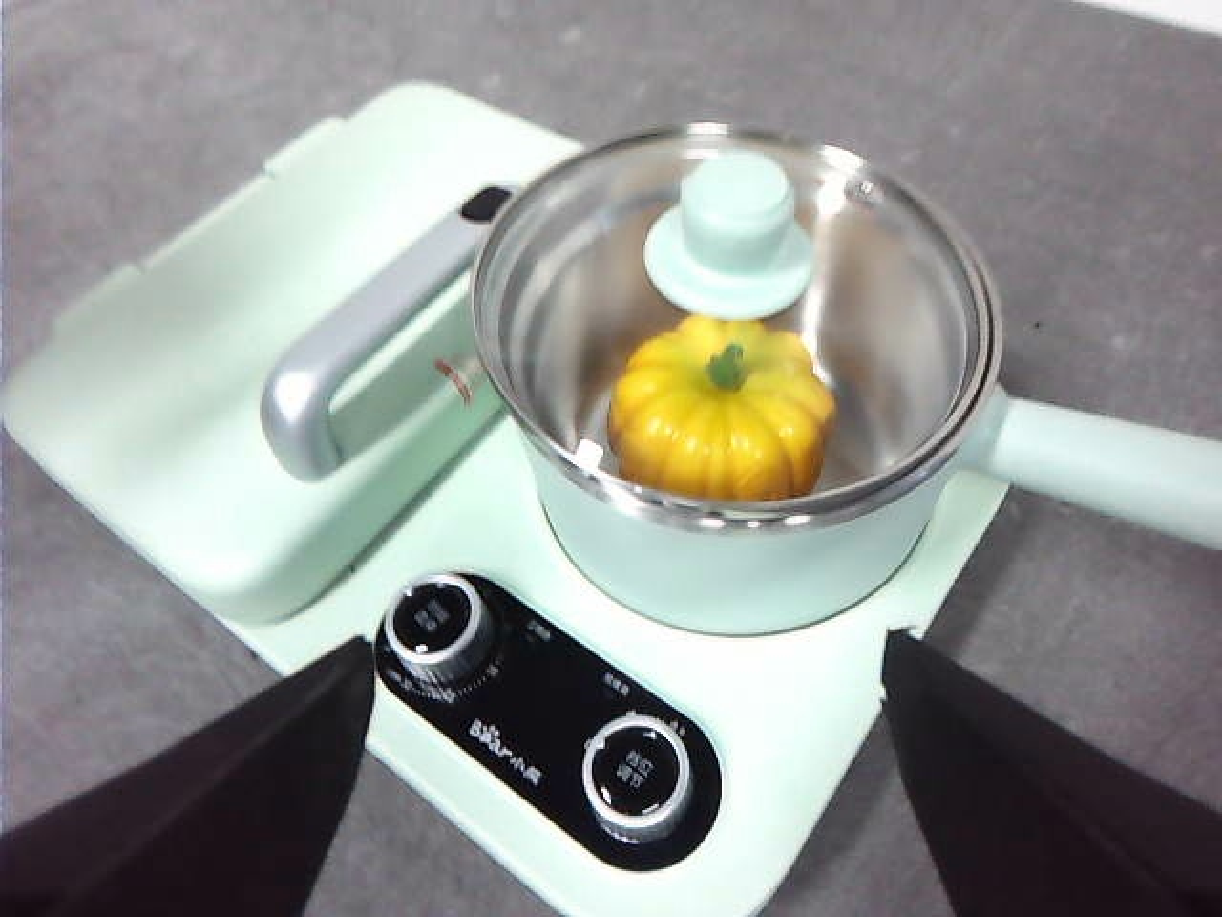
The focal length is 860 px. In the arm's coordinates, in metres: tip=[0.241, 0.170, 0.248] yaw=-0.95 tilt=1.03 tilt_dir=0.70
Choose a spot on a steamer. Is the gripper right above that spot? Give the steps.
Steamer: at (764, 537)
Where the gripper would land: (696, 901)
Offset right in the picture ≈ 0.027 m
Offset up in the picture ≈ 0.073 m
Picture right, in the arm's axes = (cos(yaw), sin(yaw)) = (cos(-0.95), sin(-0.95)) = (0.582, -0.813)
Picture up, in the arm's axes = (-sin(yaw), cos(yaw)) = (0.813, 0.582)
Move = offset right × picture right + offset up × picture up = 0.027 × (0.582, -0.813) + 0.073 × (0.813, 0.582) = (0.075, 0.021) m
New position = tip + move = (0.241, 0.170) + (0.075, 0.021) = (0.316, 0.191) m
Distance to move = √(0.075² + 0.021²) = 0.078 m
Lined up (within 0.02 m)? 0.078 ≥ 0.02, so no
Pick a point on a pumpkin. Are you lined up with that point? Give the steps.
Pumpkin: at (724, 409)
Where the gripper would land: (696, 901)
Offset right in the picture ≈ 0.020 m
Offset up in the picture ≈ 0.138 m
Picture right, in the arm's axes = (cos(yaw), sin(yaw)) = (cos(-0.95), sin(-0.95)) = (0.582, -0.813)
Picture up, in the arm's axes = (-sin(yaw), cos(yaw)) = (0.813, 0.582)
Move = offset right × picture right + offset up × picture up = 0.020 × (0.582, -0.813) + 0.138 × (0.813, 0.582) = (0.124, 0.064) m
New position = tip + move = (0.241, 0.170) + (0.124, 0.064) = (0.365, 0.234) m
Distance to move = √(0.124² + 0.064²) = 0.140 m
Lined up (within 0.02 m)? 0.140 ≥ 0.02, so no
